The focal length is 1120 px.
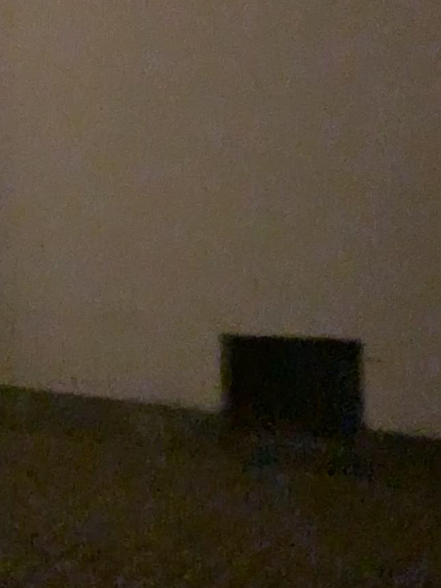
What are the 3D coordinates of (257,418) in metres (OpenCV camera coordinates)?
(0.15, 0.49, 4.50)

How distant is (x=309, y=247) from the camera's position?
4270 mm

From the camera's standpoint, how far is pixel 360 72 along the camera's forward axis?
13.4ft

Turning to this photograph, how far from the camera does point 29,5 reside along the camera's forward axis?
15.8 feet

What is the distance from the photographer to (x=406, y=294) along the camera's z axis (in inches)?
161

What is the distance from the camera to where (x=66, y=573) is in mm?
3718

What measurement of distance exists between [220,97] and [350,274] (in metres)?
0.88

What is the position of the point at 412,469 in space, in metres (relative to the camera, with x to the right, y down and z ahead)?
(0.71, 0.65, 4.22)

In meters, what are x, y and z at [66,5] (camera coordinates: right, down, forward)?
(-0.67, -1.25, 4.73)

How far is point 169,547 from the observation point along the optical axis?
12.7 feet

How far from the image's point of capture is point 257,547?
12.6 feet

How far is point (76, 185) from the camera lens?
4819mm

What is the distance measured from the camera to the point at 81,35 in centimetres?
471
